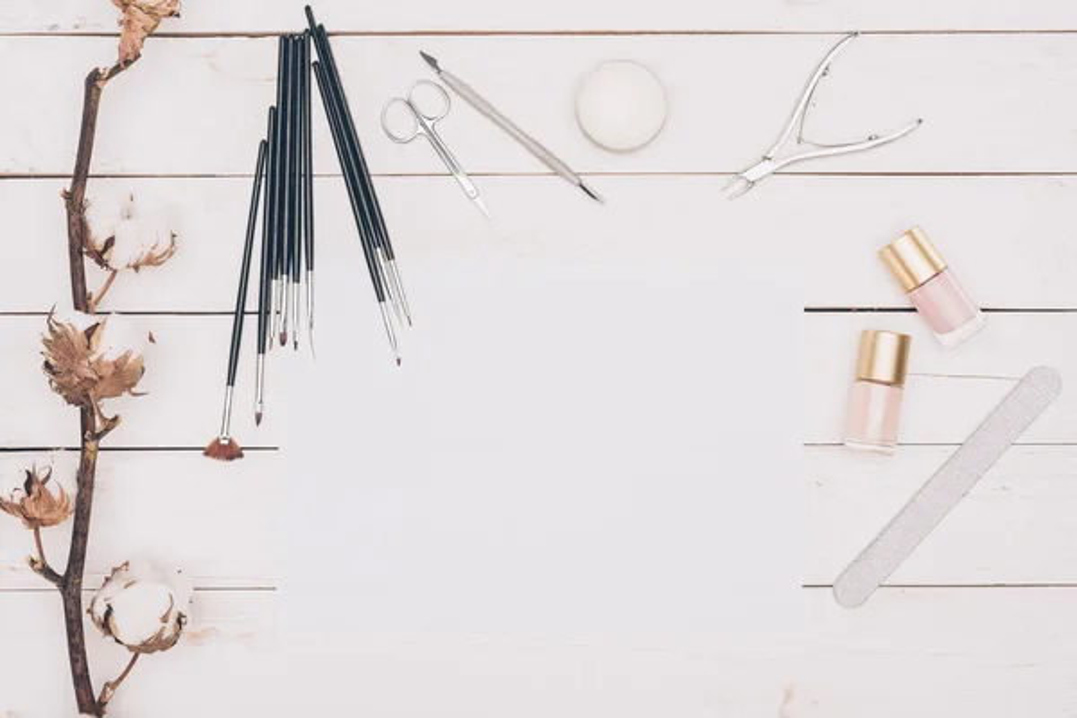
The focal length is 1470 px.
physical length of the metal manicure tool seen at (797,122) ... 11 cm
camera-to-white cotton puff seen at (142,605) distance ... 77 cm
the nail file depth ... 81 cm
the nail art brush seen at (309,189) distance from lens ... 79 cm
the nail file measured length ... 17 cm
